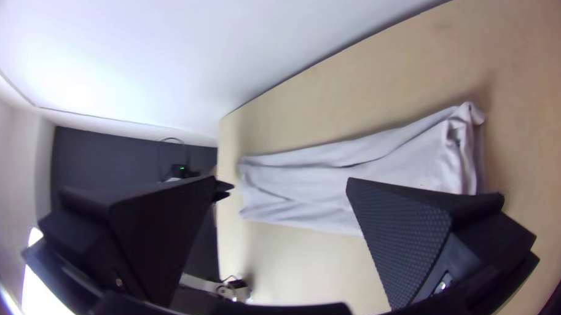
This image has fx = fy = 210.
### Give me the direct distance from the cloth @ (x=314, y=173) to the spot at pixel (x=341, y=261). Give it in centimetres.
About 18.6 centimetres apart.

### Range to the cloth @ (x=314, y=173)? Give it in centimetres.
42.0 centimetres.

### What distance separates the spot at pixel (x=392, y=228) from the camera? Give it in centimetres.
Estimated at 6.9 centimetres.

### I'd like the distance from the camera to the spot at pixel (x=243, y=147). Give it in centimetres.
70.0 centimetres from the camera.

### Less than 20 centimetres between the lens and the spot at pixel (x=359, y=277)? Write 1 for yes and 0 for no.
0

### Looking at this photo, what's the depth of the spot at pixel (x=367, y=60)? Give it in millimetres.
Around 330 millimetres.

